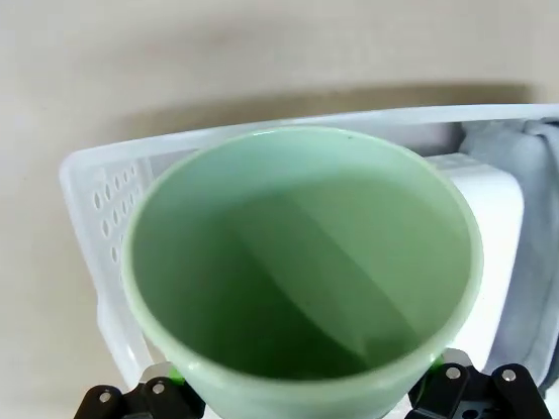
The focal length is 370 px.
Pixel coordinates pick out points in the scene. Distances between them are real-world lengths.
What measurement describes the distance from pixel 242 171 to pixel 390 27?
0.139 meters

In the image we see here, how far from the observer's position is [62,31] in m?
0.159

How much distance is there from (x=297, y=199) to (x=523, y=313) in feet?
0.485

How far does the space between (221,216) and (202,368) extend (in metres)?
0.060

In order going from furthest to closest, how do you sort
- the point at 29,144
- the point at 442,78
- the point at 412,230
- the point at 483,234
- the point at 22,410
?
the point at 22,410, the point at 442,78, the point at 29,144, the point at 483,234, the point at 412,230

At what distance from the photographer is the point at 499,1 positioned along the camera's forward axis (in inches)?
7.38

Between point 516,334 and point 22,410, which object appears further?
point 22,410

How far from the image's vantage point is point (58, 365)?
23.3 cm

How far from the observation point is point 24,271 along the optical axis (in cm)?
20.2

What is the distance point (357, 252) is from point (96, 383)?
24.1 cm

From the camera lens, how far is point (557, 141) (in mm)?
140

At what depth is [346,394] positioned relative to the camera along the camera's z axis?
0.220ft

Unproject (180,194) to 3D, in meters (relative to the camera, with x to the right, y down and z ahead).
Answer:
(-0.029, -0.004, 0.105)

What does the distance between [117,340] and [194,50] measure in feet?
0.484

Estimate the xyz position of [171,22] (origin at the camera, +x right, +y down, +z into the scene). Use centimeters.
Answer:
(-5.6, -9.8, 16.9)

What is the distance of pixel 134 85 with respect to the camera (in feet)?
0.583

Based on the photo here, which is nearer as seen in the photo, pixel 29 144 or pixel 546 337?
pixel 546 337

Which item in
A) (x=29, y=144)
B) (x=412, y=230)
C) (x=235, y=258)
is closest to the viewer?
(x=412, y=230)

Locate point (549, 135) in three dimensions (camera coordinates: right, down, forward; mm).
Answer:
(131, -36, 142)

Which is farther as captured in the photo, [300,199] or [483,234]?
[483,234]

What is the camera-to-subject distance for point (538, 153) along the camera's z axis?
0.478 feet

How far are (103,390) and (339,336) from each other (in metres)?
0.096

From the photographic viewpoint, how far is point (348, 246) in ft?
0.428
